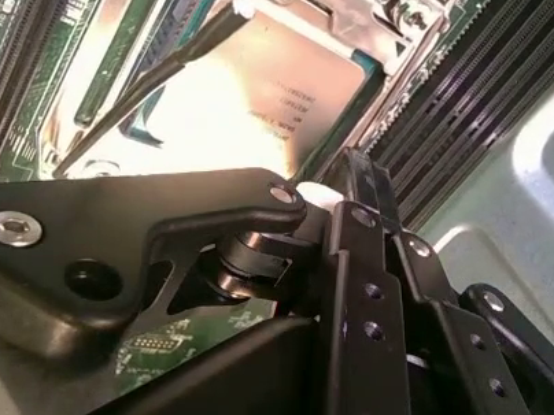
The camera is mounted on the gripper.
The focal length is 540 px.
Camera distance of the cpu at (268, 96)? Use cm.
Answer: about 12.7 centimetres
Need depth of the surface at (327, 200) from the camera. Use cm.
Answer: about 12.7 centimetres
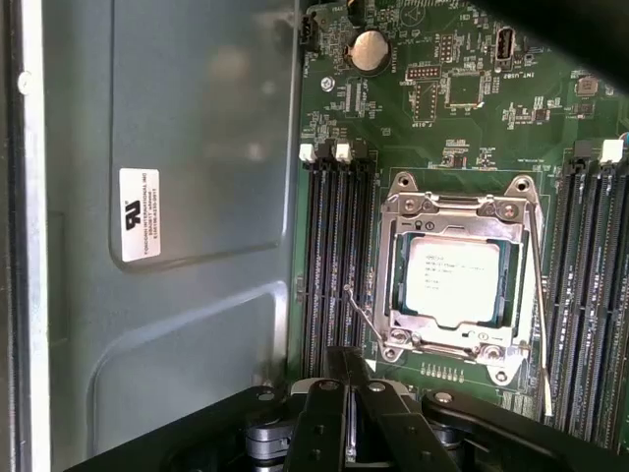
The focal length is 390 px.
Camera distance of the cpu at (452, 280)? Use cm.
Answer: about 18.9 centimetres
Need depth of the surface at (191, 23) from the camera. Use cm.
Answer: about 14.0 centimetres
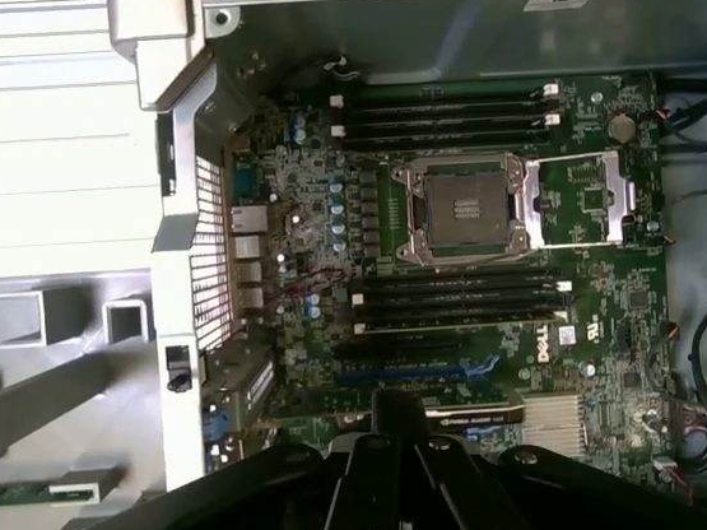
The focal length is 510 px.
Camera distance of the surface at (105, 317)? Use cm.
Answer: about 34.0 centimetres
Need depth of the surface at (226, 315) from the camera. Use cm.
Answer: about 30.8 centimetres
